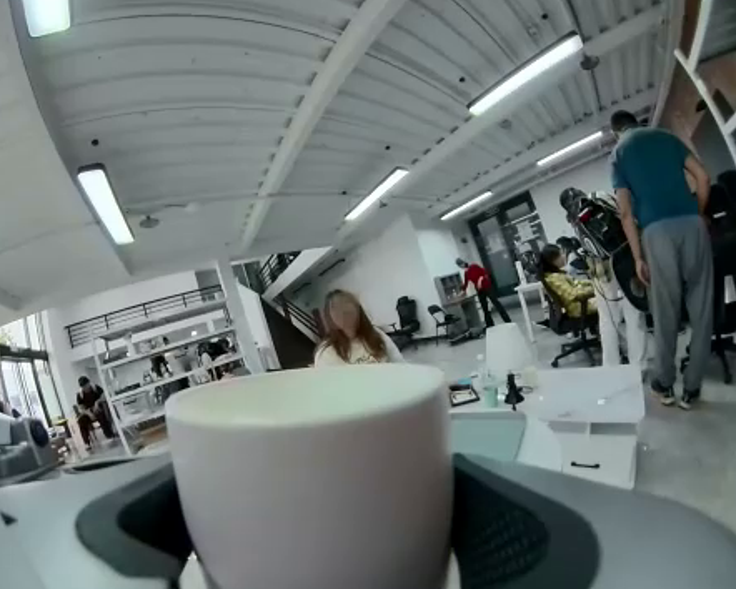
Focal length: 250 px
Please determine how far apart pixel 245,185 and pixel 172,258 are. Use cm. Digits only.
186.6
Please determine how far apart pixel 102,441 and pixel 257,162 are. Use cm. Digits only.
539.6
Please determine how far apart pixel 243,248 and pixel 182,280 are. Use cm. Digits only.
205.8
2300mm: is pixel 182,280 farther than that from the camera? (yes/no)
Yes.
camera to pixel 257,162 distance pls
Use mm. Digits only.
2409
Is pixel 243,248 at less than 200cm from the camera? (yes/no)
No.
